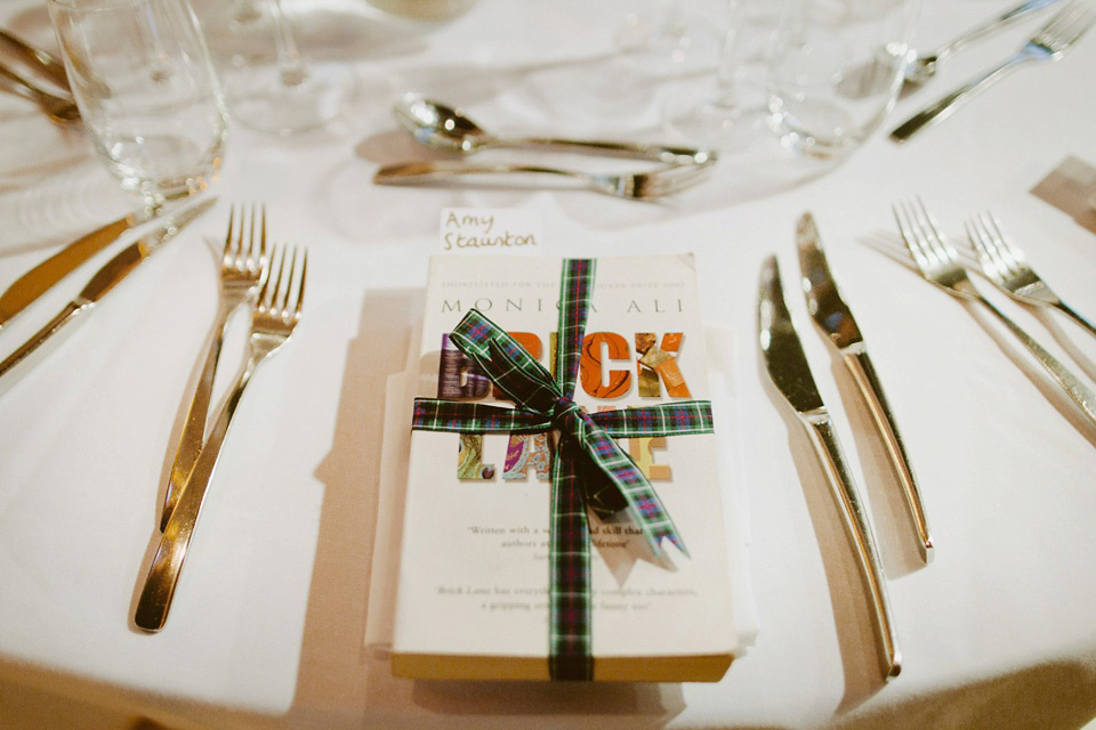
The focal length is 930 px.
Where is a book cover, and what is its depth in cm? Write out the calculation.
Position in the image: (512, 485)
Edges: (546, 676), (559, 259)
Span in the image = sqrt((559 - 546)^2 + (676 - 259)^2) = 417 px
Actual span: about 16.2 cm
Depth = focal length * actual span / span in the image = 930 * 16.2 / 417 = 36.1 cm
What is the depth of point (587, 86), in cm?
60.4
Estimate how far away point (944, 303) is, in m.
0.477
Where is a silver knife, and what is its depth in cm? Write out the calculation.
Position in the image: (825, 447)
Edges: (764, 262), (901, 670)
Span in the image = sqrt((901 - 764)^2 + (670 - 262)^2) = 430 px
Actual span: about 19.8 cm
Depth = focal length * actual span / span in the image = 930 * 19.8 / 430 = 42.8 cm
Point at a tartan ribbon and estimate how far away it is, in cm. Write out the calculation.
Position in the image: (572, 454)
Edges: (565, 262), (589, 676)
Span in the image = sqrt((589 - 565)^2 + (676 - 262)^2) = 415 px
Actual span: about 16.7 cm
Depth = focal length * actual span / span in the image = 930 * 16.7 / 415 = 37.4 cm
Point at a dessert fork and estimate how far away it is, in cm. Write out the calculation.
Position in the image: (195, 488)
Edges: (140, 625), (305, 252)
Span in the image = sqrt((305 - 140)^2 + (625 - 252)^2) = 408 px
Actual span: about 17.6 cm
Depth = focal length * actual span / span in the image = 930 * 17.6 / 408 = 40.1 cm
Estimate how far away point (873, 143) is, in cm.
55.8
